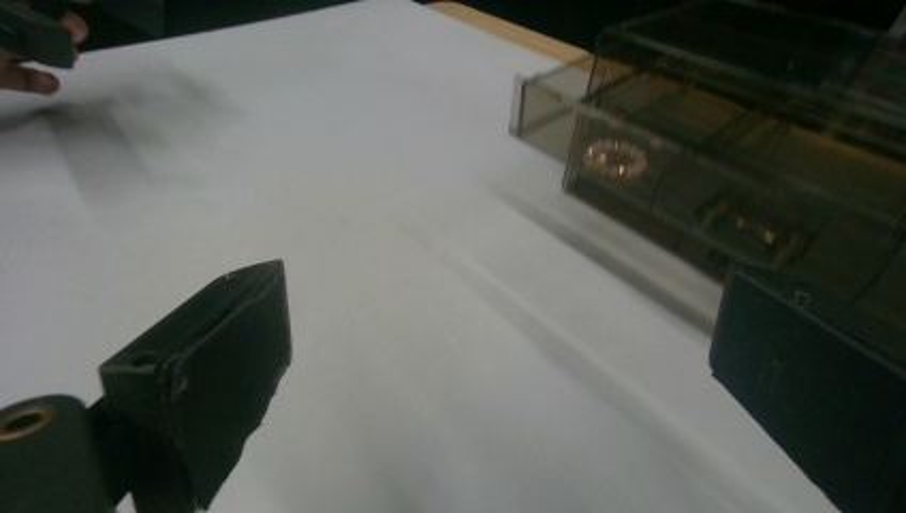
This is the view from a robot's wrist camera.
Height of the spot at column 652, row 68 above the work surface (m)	0.09
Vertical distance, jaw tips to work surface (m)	0.10
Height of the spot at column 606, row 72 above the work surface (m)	0.08
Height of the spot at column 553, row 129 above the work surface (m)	0.08
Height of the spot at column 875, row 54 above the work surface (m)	0.09
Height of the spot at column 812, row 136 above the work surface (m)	0.09
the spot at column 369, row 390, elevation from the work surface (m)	0.00
